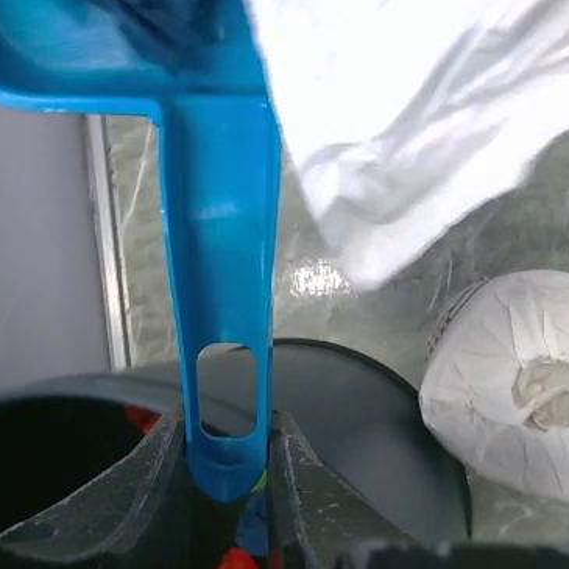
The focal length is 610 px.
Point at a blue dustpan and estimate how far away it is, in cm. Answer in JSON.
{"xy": [45, 52], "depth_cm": 9.9}
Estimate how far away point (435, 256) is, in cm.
39.0
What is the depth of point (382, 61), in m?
0.085
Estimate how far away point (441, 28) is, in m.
0.085
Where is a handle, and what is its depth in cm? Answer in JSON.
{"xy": [222, 151], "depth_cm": 9.7}
